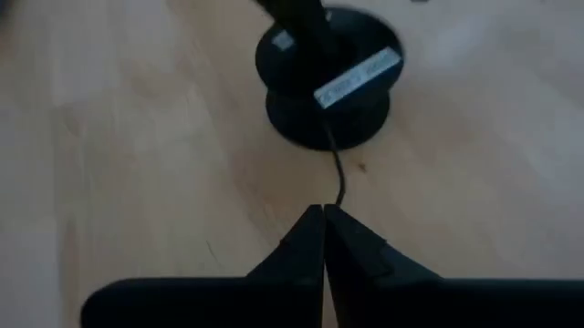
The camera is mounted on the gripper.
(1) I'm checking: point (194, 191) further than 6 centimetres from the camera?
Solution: yes
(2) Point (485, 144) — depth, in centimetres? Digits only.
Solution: 14.7
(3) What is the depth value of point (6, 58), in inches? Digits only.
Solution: 7.9
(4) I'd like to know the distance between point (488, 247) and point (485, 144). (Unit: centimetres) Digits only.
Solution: 5.2
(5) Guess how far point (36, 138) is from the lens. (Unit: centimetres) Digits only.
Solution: 16.7
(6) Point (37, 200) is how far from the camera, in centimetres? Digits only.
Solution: 14.8
